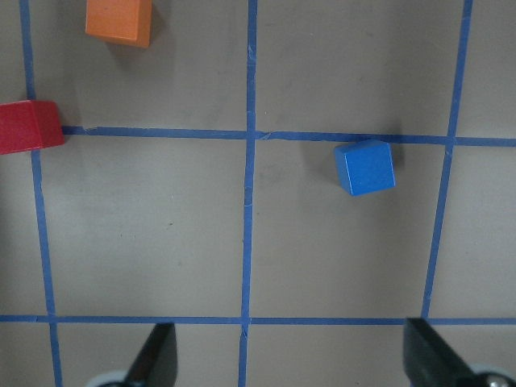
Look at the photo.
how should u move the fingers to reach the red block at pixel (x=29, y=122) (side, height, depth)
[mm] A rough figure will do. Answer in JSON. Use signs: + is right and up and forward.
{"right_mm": -242, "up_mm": 104, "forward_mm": 224}
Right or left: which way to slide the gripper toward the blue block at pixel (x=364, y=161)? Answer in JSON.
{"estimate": "right"}
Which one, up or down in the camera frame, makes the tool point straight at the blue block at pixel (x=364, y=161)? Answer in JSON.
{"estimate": "up"}
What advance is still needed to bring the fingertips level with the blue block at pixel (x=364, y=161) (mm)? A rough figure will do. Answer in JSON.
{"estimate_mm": 242}
